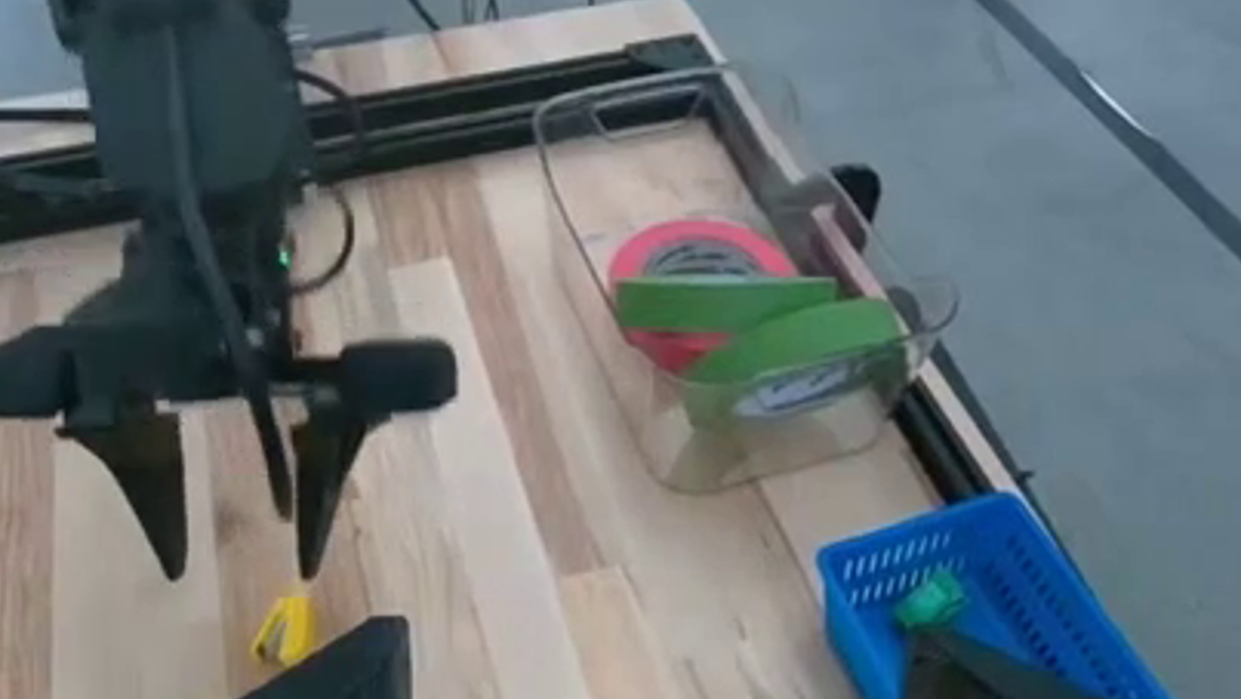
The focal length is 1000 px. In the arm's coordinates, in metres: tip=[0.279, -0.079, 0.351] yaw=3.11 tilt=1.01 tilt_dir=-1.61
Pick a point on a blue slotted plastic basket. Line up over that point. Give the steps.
Blue slotted plastic basket: pixel (1033, 614)
Where the gripper would land: below the image
Offset right in the image ≈ 0.224 m
Offset up in the image ≈ 0.202 m
Image right, in the arm's axes = (cos(yaw), sin(yaw)) = (cos(3.11), sin(3.11)) = (-1.000, 0.032)
Image up, in the arm's axes = (-sin(yaw), cos(yaw)) = (-0.032, -1.000)
Move = offset right × image right + offset up × image up = 0.224 × (-1.000, 0.032) + 0.202 × (-0.032, -1.000) = (-0.230, -0.195) m
Goal = tip + move = (0.279, -0.079) + (-0.230, -0.195) = (0.049, -0.274) m
Length of the move = √((-0.230)² + (-0.195)²) = 0.302 m
Lined up to begin with (within 0.02 m)? 0.302 ≥ 0.02, so no
